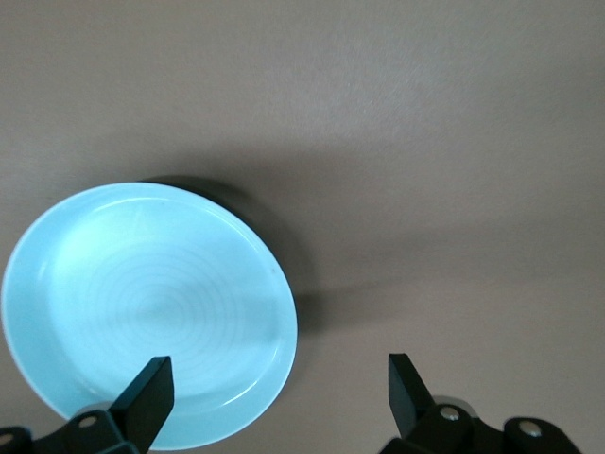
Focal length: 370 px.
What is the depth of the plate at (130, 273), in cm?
23.0
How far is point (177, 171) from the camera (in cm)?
22.1
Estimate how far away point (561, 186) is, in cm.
21.9
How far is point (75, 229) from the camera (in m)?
0.23
